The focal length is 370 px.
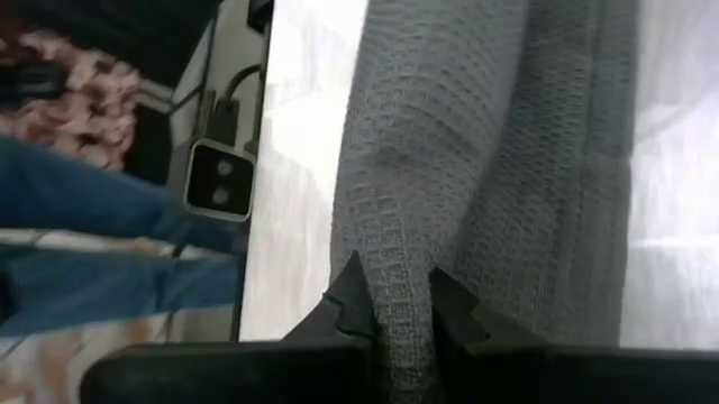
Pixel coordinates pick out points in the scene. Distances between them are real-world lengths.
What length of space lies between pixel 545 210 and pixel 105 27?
7.709ft

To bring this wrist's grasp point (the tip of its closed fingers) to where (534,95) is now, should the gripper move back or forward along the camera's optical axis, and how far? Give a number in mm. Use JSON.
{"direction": "forward", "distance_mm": 29}

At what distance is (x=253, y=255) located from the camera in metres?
0.221

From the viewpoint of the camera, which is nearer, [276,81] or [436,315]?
[436,315]

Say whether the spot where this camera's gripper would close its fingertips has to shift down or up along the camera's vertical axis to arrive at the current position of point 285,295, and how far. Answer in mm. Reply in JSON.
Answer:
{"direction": "down", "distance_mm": 32}

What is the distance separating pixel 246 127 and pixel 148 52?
7.251ft

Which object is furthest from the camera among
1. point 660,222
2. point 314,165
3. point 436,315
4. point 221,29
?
point 221,29

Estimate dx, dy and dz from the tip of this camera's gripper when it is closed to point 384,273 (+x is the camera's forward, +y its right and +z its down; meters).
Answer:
(-0.021, -0.005, -0.002)

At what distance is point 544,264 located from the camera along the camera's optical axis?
128mm

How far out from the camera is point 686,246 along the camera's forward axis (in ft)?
0.353

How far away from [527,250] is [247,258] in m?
0.160

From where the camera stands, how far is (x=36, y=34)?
5.416ft

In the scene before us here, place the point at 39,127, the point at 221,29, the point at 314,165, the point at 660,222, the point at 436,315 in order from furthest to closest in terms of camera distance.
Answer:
the point at 221,29 → the point at 39,127 → the point at 314,165 → the point at 660,222 → the point at 436,315

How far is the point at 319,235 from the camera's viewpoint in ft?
0.633

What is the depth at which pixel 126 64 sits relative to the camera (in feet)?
6.384

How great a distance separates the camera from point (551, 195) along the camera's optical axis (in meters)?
0.131

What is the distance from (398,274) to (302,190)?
12.9 cm

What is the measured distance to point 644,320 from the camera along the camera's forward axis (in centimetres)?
11.1

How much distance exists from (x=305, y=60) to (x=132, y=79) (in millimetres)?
2162

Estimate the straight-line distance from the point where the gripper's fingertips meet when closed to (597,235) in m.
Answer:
0.071

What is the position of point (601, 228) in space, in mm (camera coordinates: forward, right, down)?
(122, 81, 8)

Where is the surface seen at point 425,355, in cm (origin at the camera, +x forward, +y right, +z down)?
(7.5, 1.3, 3.1)

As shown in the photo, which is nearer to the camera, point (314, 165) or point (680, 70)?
point (680, 70)

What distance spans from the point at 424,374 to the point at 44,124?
6.531 ft

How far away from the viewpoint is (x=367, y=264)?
0.093m

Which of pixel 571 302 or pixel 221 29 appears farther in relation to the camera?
pixel 221 29

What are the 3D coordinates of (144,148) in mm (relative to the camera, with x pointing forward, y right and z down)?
(1836, -1095, -280)
